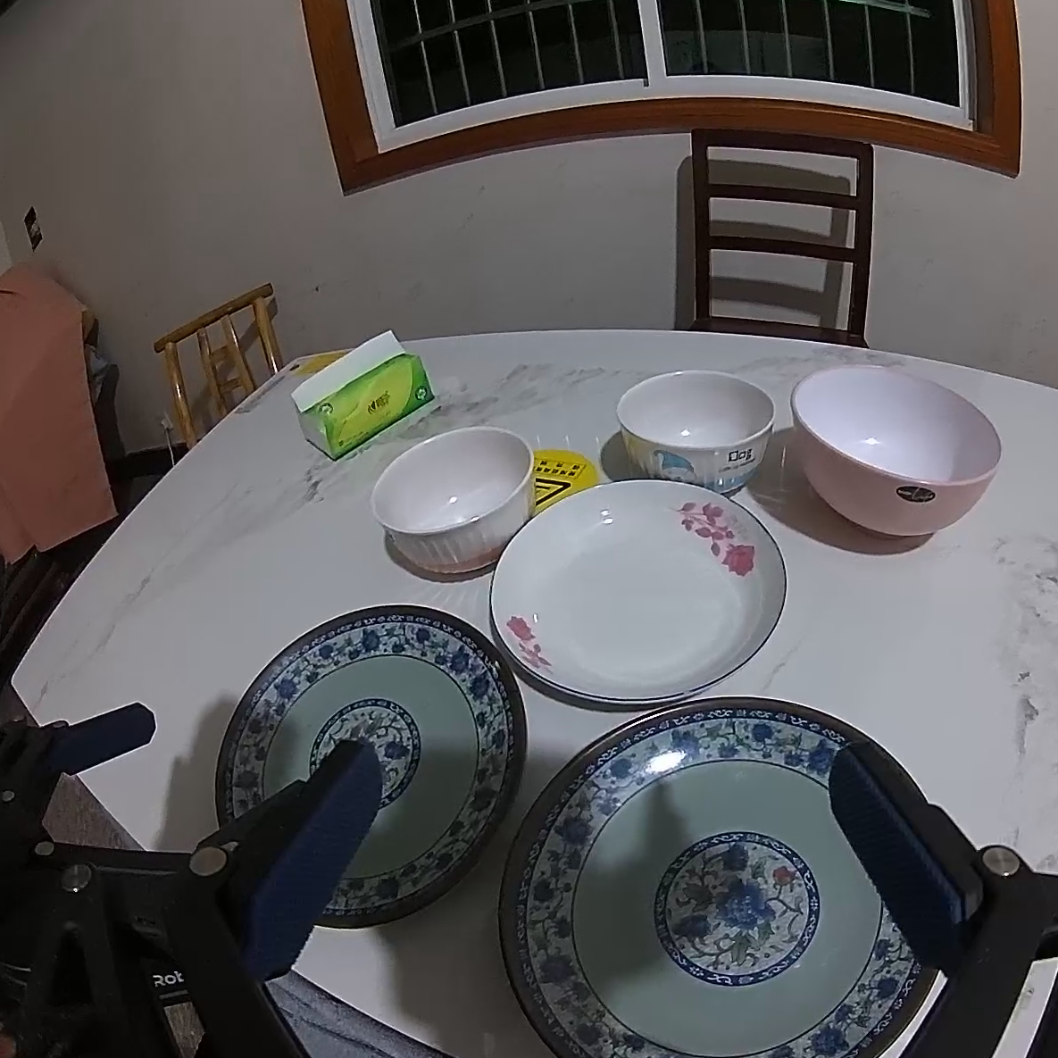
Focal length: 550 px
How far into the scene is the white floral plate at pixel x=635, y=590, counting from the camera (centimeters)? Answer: 34.4 cm
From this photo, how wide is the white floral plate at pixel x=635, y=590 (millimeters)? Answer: 170 mm
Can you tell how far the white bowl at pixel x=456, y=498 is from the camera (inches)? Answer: 15.9 in
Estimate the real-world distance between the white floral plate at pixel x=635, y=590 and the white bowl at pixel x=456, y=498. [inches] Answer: 6.3 in
